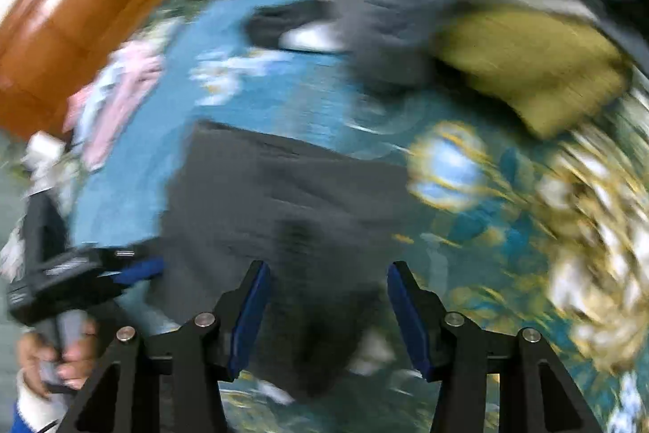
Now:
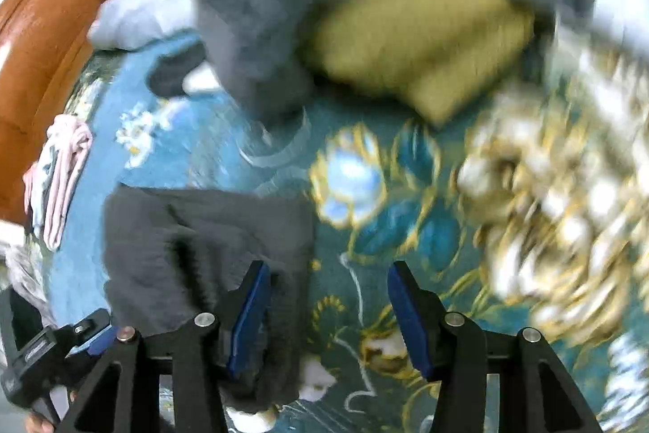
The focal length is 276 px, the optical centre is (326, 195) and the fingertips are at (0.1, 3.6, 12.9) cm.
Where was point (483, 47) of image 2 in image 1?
[586, 86]
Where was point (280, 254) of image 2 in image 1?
[365, 221]
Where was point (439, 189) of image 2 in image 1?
[523, 196]
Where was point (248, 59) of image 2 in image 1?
[382, 30]
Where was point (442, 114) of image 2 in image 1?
[541, 131]
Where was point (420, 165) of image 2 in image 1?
[511, 171]
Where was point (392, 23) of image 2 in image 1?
[520, 41]
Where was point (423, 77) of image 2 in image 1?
[533, 94]
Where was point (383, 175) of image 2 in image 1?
[477, 170]
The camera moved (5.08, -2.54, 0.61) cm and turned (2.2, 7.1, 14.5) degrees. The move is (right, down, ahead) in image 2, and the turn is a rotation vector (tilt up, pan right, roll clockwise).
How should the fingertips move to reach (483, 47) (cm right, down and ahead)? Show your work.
Same point in image 1: (586, 86)
Lens distortion: too large to triangulate
Depth ≈ 15.7 cm
Right of the camera ≈ 11.6 cm
Down from the camera ≈ -10.9 cm
From the fingertips = (right, down, depth) − fingertips = (11.6, -10.9, 15.7) − (0.1, 3.6, 12.9) = (11.5, -14.5, 2.8) cm
Between the fingers? no
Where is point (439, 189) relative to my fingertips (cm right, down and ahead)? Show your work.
Same point in image 1: (523, 196)
Lens distortion: too large to triangulate
Depth ≈ 20.4 cm
Right of the camera ≈ 8.9 cm
Down from the camera ≈ -0.5 cm
From the fingertips = (right, down, depth) − fingertips = (8.9, -0.5, 20.4) − (0.1, 3.6, 12.9) = (8.8, -4.1, 7.5) cm
Between the fingers? no
